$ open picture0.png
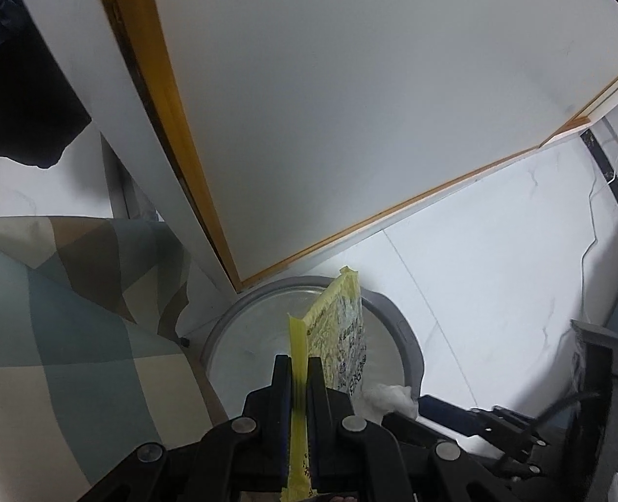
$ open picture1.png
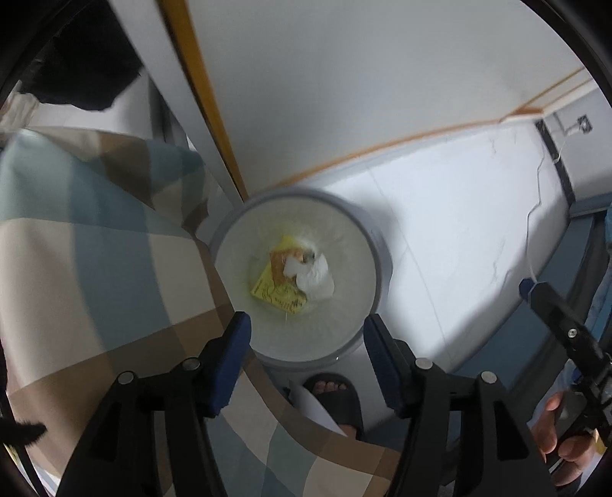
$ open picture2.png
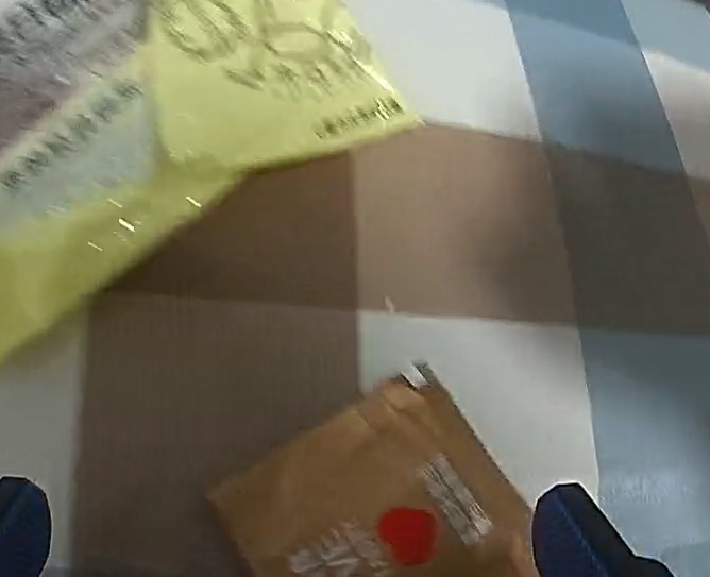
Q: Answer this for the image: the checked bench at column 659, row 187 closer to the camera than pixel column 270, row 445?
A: No.
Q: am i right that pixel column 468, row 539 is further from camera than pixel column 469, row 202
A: No.
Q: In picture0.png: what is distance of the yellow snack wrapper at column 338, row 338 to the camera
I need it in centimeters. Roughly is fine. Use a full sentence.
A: Looking through the camera, the yellow snack wrapper at column 338, row 338 is about 14 centimetres away.
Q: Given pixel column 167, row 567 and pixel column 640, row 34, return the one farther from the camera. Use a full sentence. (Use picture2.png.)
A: Of the two, pixel column 167, row 567 and pixel column 640, row 34, the farther is pixel column 640, row 34.
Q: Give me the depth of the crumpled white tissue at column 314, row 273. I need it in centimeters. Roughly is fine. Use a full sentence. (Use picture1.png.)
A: In camera coordinates, the crumpled white tissue at column 314, row 273 has a depth of 38 centimetres.
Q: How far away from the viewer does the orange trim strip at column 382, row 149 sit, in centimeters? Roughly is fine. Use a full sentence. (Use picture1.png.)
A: Measured from the camera, the orange trim strip at column 382, row 149 is 35 centimetres away.
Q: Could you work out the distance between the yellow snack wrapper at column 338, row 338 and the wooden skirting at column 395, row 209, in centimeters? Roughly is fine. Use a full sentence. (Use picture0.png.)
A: Between the yellow snack wrapper at column 338, row 338 and the wooden skirting at column 395, row 209, the distance is 32 centimetres.
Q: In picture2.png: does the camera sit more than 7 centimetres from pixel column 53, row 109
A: Yes.
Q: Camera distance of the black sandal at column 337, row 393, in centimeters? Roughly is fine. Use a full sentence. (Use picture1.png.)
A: The black sandal at column 337, row 393 is at a depth of 40 centimetres.
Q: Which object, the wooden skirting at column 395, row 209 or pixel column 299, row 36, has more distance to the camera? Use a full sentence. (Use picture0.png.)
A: As for the wooden skirting at column 395, row 209 and pixel column 299, row 36, the farther away is the wooden skirting at column 395, row 209.
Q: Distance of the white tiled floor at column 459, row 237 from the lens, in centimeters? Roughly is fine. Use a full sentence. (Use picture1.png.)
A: The distance between the lens and the white tiled floor at column 459, row 237 is 50 centimetres.
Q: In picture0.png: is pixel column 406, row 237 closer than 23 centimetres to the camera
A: No.
